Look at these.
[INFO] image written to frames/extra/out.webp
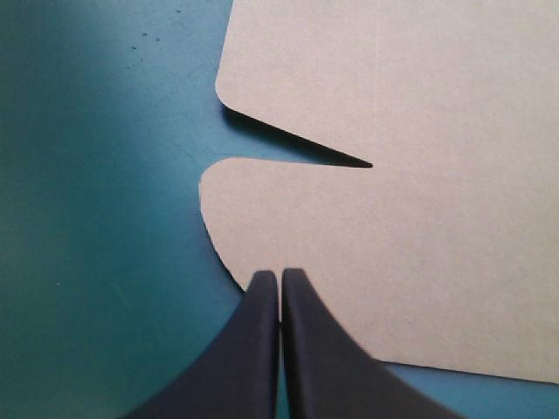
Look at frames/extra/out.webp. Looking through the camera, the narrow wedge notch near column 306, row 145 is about 25.5 centimeters away.
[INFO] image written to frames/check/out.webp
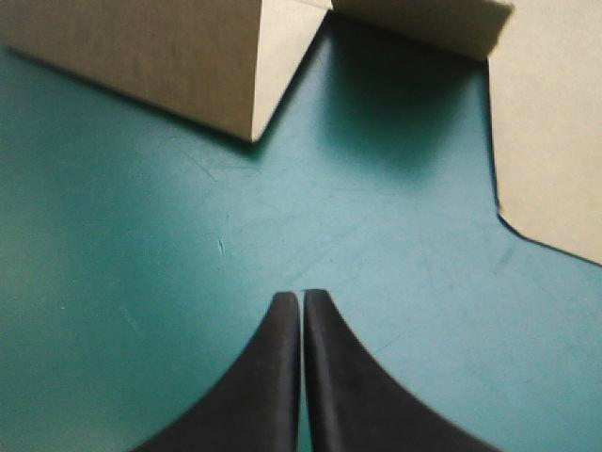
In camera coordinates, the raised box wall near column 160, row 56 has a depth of 25.7 centimeters.
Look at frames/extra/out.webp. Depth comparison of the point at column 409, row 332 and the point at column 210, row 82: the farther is the point at column 210, row 82.
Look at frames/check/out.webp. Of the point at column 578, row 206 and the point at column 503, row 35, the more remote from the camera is the point at column 503, row 35.
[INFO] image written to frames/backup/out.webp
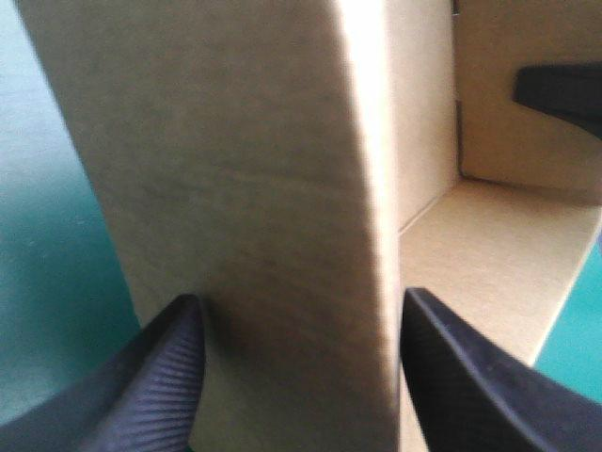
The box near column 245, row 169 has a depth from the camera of 9.0 centimeters.
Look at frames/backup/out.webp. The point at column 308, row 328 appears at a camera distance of 10.1 centimeters.
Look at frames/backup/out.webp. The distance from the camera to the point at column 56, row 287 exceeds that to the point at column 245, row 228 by 18.2 centimeters.
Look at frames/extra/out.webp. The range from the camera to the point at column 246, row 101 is 26.9 centimeters.
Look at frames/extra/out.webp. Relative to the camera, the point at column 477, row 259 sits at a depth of 22.4 centimeters.
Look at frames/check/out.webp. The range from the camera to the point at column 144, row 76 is 26.6 centimeters.
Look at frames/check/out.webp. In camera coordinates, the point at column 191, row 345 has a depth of 21.5 centimeters.
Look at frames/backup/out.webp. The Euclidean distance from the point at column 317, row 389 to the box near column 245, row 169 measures 5.5 centimeters.
